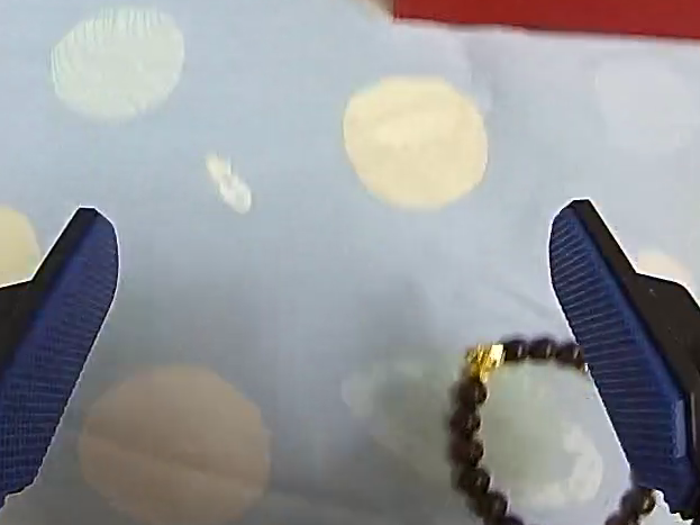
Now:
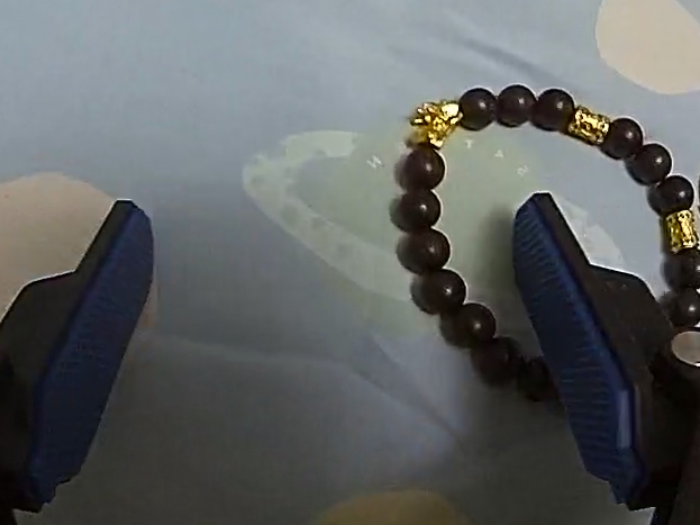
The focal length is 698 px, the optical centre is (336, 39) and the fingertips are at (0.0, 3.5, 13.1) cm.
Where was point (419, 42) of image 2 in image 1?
[479, 292]
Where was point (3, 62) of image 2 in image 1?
[151, 269]
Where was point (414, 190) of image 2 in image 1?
[462, 409]
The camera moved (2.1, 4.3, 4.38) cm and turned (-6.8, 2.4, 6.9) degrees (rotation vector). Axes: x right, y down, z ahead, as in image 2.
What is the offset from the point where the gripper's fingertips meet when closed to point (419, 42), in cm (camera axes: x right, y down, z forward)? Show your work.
Same point in image 1: (479, 292)
Lens distortion: too large to triangulate
Depth by eye ≈ 14.7 cm
Right of the camera = (x - centre x) × depth / focal length = (419 - 336) × 14.7 / 698 = 1.7 cm
Down from the camera = (y - centre y) × depth / focal length = (42 - 39) × 14.7 / 698 = 0.1 cm
Offset = (right, down, depth) - fingertips = (1.7, 0.1, 14.7) - (0.0, 3.5, 13.1) = (1.7, -3.4, 1.6) cm
Would the fingertips close on that exact spot? no
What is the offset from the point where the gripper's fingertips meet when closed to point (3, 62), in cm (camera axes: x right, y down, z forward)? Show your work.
Same point in image 1: (151, 269)
Lens distortion: too large to triangulate
Depth by eye ≈ 14.2 cm
Right of the camera ≈ -7.4 cm
Down from the camera ≈ 0.5 cm
Offset = (right, down, depth) - fingertips = (-7.4, 0.5, 14.2) - (0.0, 3.5, 13.1) = (-7.4, -3.0, 1.1) cm
Would the fingertips close on that exact spot? no
